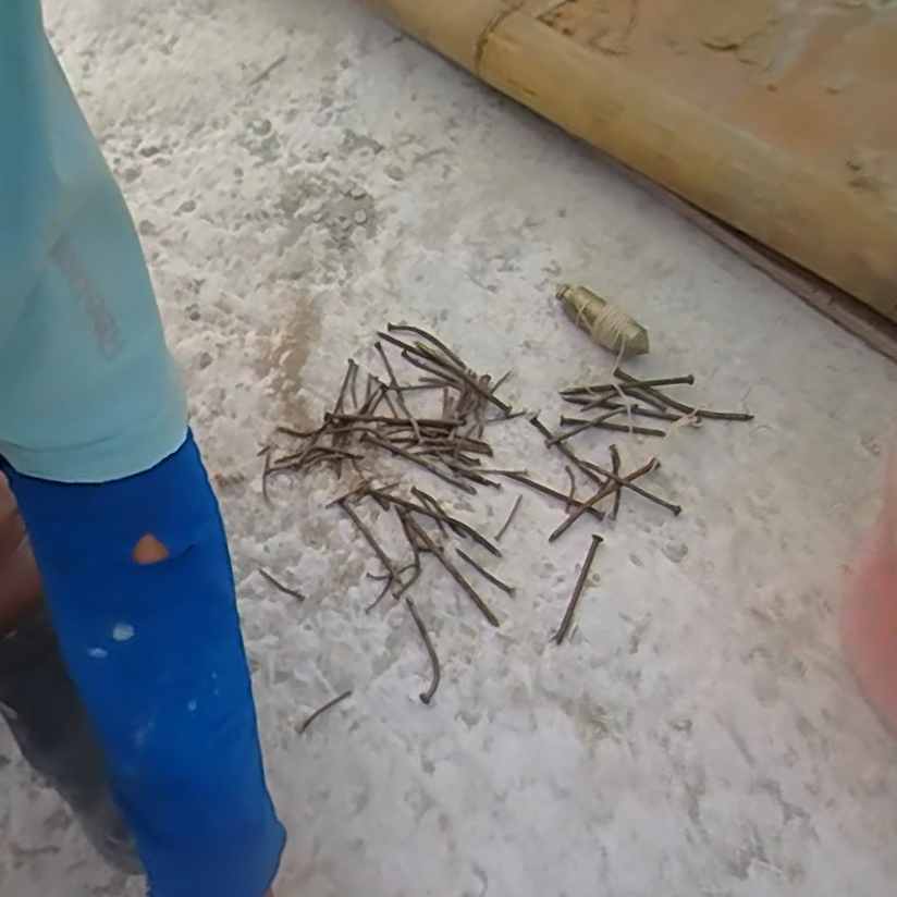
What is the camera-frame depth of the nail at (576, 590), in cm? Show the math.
Edges: (599, 535), (557, 644)
Actual size parallel to the image plane ~ 7.5 cm
Apparent size = sqrt((599 - 557)**2 + (644 - 535)**2) = 117 px
Focal length ~ 700 px
Depth = focal length * actual size / apparent size = 700 * 7.5 / 117 = 44.9 cm
